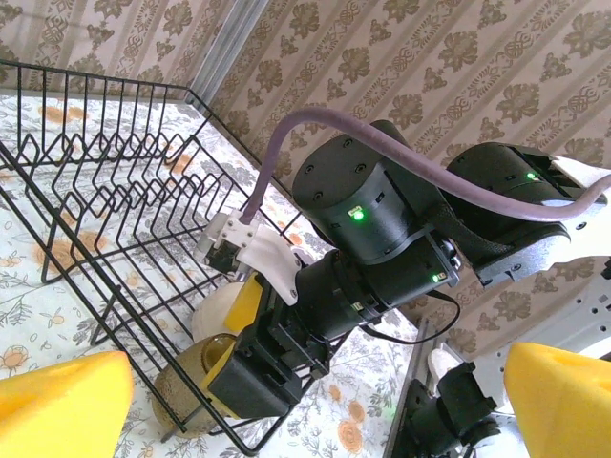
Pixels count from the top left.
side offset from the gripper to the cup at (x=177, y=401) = Left: 114 mm.
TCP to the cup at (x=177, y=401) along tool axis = 148 mm.
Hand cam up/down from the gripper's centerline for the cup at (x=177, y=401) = Down.
